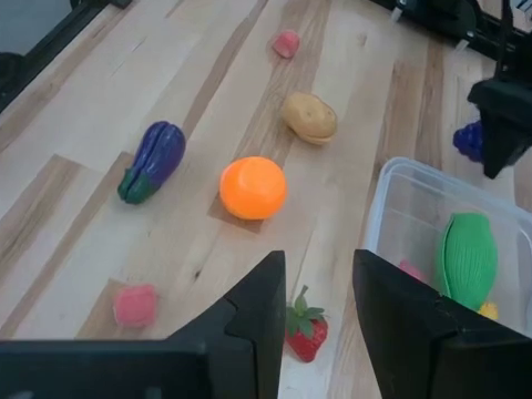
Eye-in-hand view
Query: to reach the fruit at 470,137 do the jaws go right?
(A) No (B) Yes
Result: (B)
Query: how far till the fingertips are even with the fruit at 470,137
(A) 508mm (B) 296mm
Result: (B)
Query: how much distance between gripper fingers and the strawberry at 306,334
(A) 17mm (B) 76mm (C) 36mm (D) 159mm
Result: (D)
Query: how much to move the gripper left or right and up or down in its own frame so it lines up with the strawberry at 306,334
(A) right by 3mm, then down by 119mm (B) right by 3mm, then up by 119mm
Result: (A)
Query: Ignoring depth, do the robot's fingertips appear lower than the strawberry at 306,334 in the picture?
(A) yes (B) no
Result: (B)
